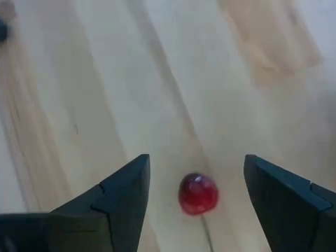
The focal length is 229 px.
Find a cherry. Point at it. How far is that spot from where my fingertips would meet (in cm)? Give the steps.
Where the fingertips would meet: pixel (203, 164), depth ~ 10.9 cm
Cherry: pixel (198, 194), depth ~ 11.9 cm
Ahead = object depth - fingertip depth = 11.9 - 10.9 = 1.0 cm
Right of the fingertips ~ -0.2 cm
Down from the fingertips ~ 1.7 cm
Straight-line distance = sqrt(ahead**2 + right**2 + down**2) = sqrt(1.0**2 + (-0.2)**2 + 1.7**2) = 2.0 cm
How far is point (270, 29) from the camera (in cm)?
14.0
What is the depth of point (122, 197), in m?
0.066
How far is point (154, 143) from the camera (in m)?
0.142
